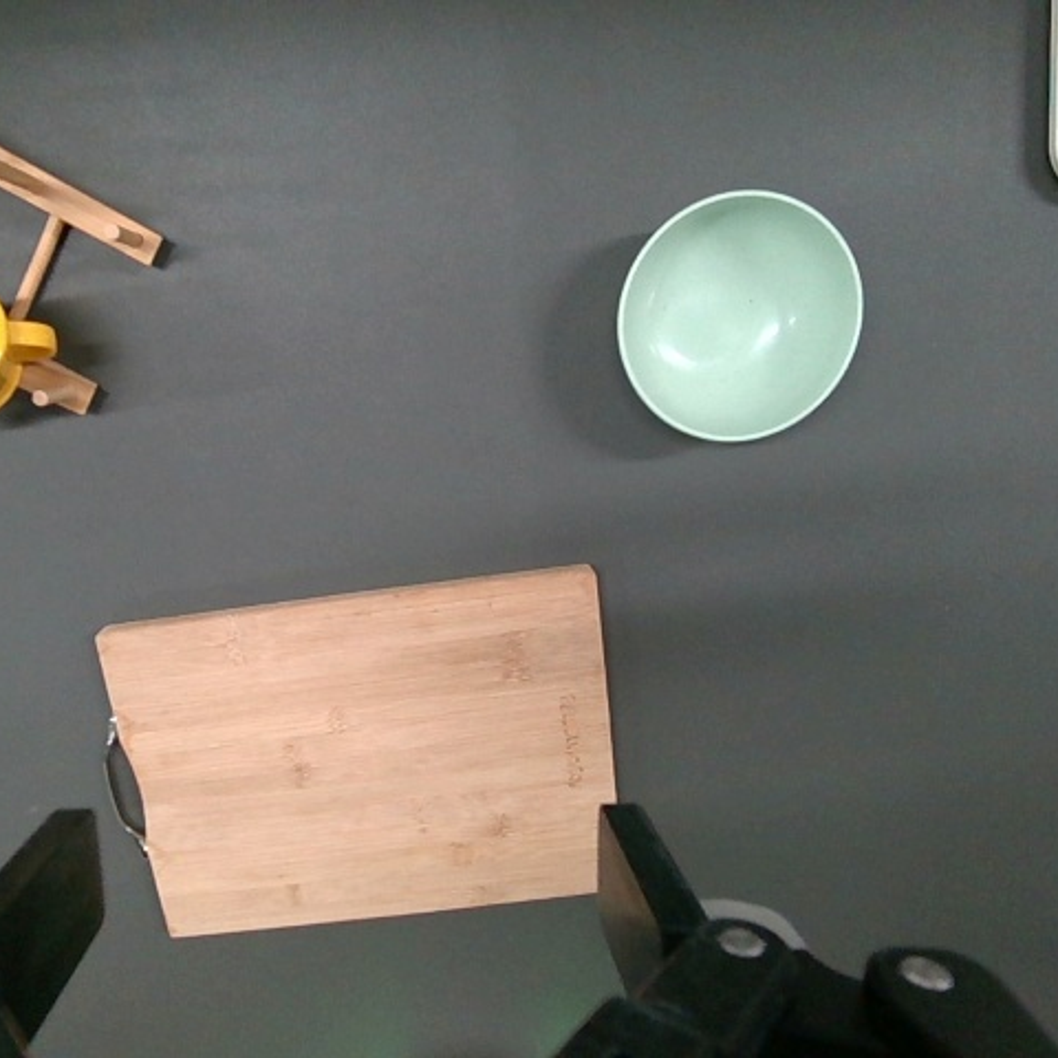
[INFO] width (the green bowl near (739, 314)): 134 mm
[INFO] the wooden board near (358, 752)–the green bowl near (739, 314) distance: 372 mm
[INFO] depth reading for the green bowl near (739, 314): 513 mm
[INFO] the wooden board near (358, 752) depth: 582 mm
